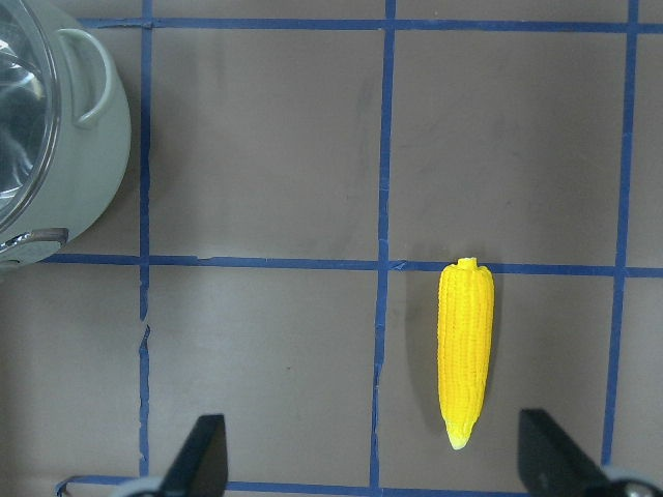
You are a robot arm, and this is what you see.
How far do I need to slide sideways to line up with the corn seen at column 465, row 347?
Right 11 cm
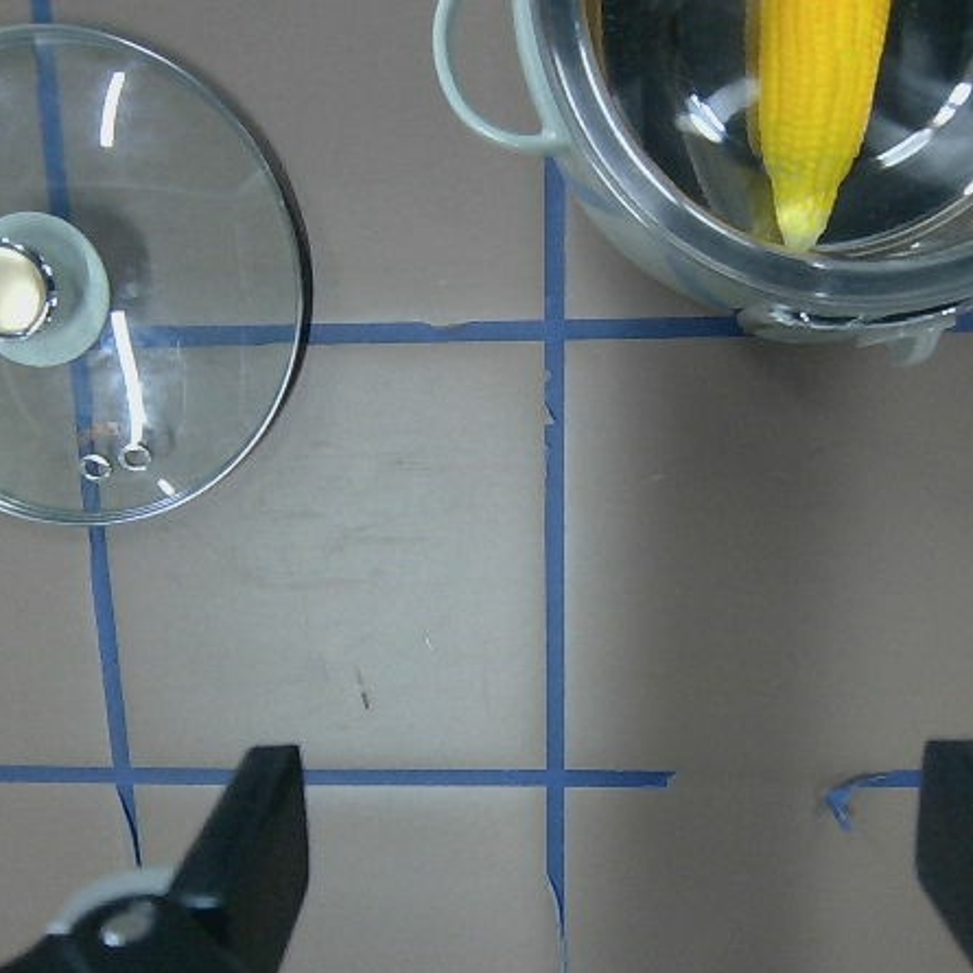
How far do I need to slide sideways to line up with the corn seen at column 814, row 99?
Right 9 cm
